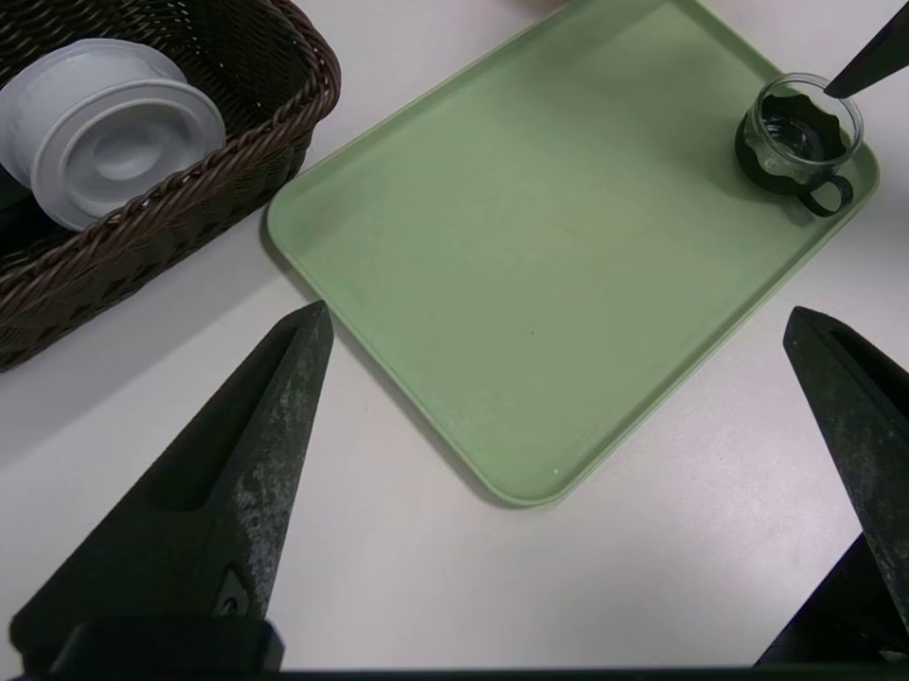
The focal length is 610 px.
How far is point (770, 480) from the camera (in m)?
0.377
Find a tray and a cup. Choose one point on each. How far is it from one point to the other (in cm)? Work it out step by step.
Tray: pixel (539, 244), depth ≈ 41.5 cm
Cup: pixel (800, 130), depth ≈ 44.7 cm
Difference in the image plane ≈ 21.4 cm
Depth difference = 44.7 − 41.5 = 3.2 cm
Straight-line distance = √(difference in the image plane² + depth difference²) = √(21.4² + 3.2²) = 21.6 cm
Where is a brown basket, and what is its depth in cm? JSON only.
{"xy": [249, 50], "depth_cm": 38.0}
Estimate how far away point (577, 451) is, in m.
0.372
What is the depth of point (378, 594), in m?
0.338
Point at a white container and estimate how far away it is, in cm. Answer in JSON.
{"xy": [106, 124], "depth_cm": 30.4}
